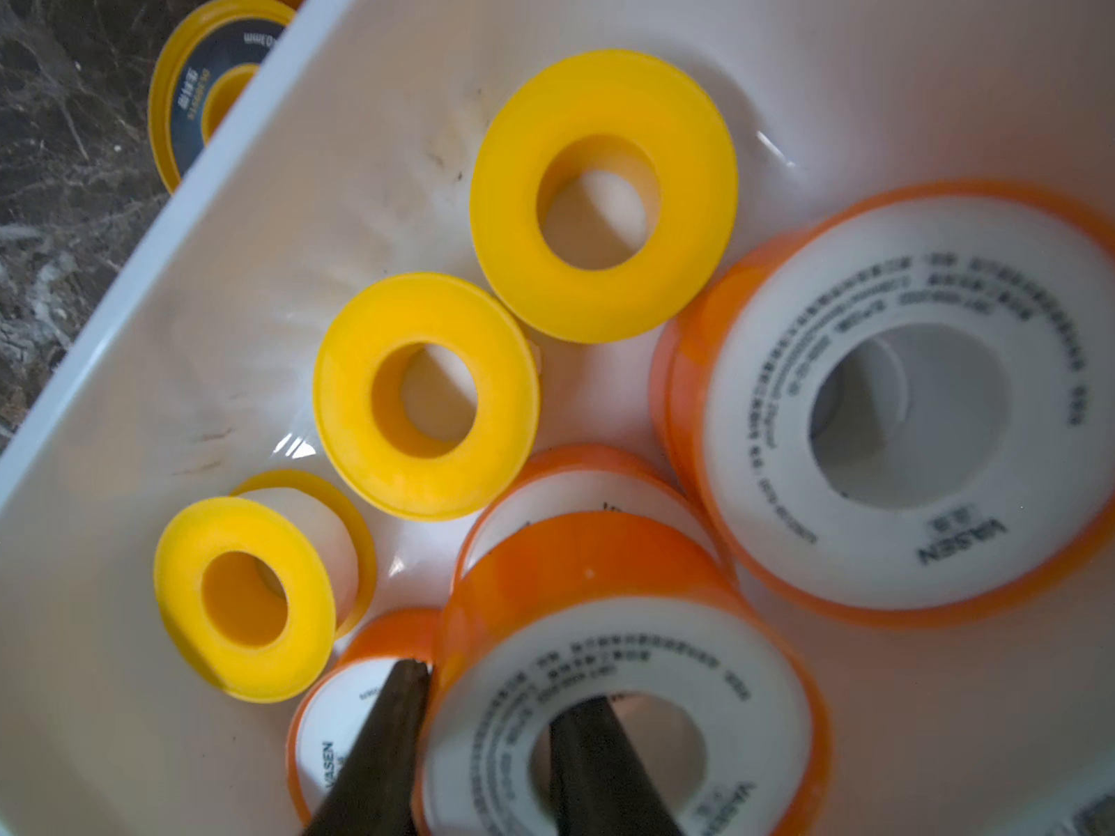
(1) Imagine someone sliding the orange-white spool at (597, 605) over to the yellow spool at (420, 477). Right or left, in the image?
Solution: left
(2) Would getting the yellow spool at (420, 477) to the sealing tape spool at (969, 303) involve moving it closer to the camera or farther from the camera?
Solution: closer
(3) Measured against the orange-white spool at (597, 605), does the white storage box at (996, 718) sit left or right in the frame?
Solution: right
